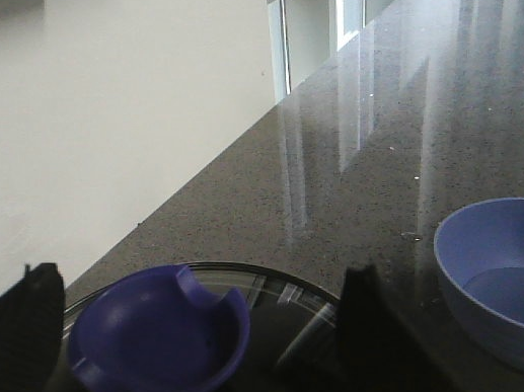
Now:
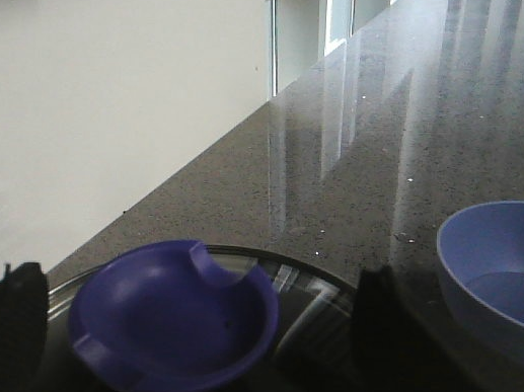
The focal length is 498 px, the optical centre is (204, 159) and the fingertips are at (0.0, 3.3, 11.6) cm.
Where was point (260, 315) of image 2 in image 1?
[235, 333]
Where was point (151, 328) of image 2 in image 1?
[141, 349]
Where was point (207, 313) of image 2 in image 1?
[191, 333]
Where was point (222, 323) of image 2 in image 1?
[204, 342]
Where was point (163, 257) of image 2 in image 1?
[153, 283]
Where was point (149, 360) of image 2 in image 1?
[138, 377]
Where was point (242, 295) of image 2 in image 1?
[221, 315]
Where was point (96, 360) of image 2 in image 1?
[92, 381]
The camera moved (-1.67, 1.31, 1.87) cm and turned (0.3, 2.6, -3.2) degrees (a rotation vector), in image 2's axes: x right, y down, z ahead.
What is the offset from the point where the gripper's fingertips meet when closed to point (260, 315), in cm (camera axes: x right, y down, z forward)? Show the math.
Same point in image 1: (235, 333)
Lens distortion: small
Without the rotation = (235, 333) rotated by (-0.3, -2.6, 3.2) degrees = (203, 337)
Disparity in x = 203 - 260 = -57 px
Pixels from centre = 203 - 204 = -1 px
Depth = (focal length × move right - pixels from centre × move ahead) / disparity = (498 × (-1.67) - (-1) × 1.87) / (-57) = (-831.66 - (-1.87)) / (-57) = -829.79 / (-57) = 14.6 cm
Right of the camera = (x - centre x) × depth / focal length = (260 - 204) × 14.6 / 498 = 1.6 cm
Down from the camera = (y - centre y) × depth / focal length = (315 - 159) × 14.6 / 498 = 4.6 cm
From the fingertips = (right, down, depth) - fingertips = (1.6, 4.6, 14.6) - (0.0, 3.3, 11.6) = (1.6, 1.3, 3.0) cm
Between the fingers? no
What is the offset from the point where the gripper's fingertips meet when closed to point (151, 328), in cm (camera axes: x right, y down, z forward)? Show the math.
Same point in image 1: (141, 349)
Lens distortion: small
Without the rotation = (141, 349) rotated by (-0.3, -2.6, 3.2) degrees = (107, 349)
Disparity in x = 107 - 151 = -44 px
Pixels from centre = 107 - 204 = -97 px
Depth = (focal length × move right - pixels from centre × move ahead) / disparity = (498 × (-1.67) - (-97) × 1.87) / (-44) = (-831.66 - (-181.39)) / (-44) = -650.27 / (-44) = 14.8 cm
Right of the camera = (x - centre x) × depth / focal length = (151 - 204) × 14.8 / 498 = -1.6 cm
Down from the camera = (y - centre y) × depth / focal length = (328 - 159) × 14.8 / 498 = 5.0 cm
From the fingertips = (right, down, depth) - fingertips = (-1.6, 5.0, 14.8) - (0.0, 3.3, 11.6) = (-1.6, 1.7, 3.2) cm
Between the fingers? no
